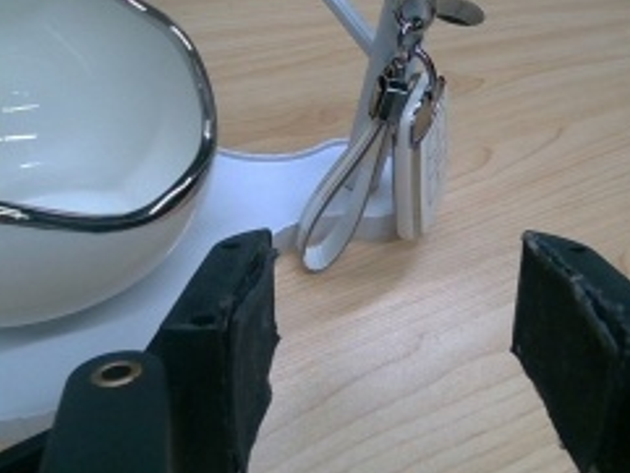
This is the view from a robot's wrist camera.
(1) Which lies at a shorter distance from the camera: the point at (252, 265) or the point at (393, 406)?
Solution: the point at (252, 265)
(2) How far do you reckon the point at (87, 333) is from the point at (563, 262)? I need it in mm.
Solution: 176 mm
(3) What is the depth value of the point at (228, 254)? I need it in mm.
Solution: 95 mm
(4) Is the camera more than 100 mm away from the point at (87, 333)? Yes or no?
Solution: yes
